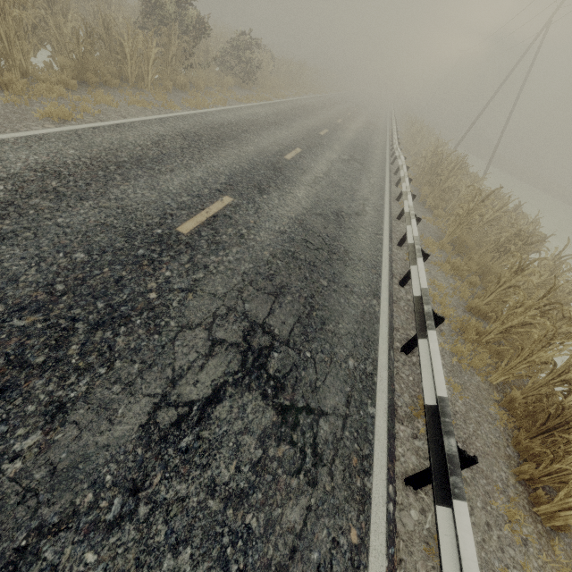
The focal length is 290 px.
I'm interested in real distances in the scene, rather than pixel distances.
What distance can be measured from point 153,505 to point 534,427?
16.2 ft

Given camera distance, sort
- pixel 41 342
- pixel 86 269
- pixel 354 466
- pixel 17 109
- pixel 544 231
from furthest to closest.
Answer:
pixel 544 231 > pixel 17 109 > pixel 86 269 > pixel 354 466 > pixel 41 342

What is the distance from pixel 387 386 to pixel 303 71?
32337 millimetres

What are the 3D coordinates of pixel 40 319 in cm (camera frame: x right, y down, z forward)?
(-237, 32, 276)

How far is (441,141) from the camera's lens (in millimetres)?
17938

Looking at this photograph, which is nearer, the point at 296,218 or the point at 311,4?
the point at 296,218

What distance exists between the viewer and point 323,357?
3.76 meters

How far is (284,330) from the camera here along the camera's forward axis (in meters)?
3.84

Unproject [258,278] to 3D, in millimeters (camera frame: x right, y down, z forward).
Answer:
(-417, -116, 4379)

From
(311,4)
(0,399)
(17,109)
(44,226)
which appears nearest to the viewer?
(0,399)

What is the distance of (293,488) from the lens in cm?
255

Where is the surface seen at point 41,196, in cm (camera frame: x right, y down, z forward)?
(-345, -127, 404)

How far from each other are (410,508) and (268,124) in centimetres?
1252

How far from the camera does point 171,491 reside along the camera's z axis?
2205 millimetres

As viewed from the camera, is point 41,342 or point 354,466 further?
point 354,466

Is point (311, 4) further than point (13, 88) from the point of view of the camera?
Yes

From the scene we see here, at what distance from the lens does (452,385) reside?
14.8 feet

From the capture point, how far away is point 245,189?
6.43 metres

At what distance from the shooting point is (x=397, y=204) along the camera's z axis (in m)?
10.7

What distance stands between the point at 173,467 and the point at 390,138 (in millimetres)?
26431

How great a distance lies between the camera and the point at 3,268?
302cm

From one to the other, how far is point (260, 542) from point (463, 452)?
1896mm

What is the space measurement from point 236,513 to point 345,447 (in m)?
1.27
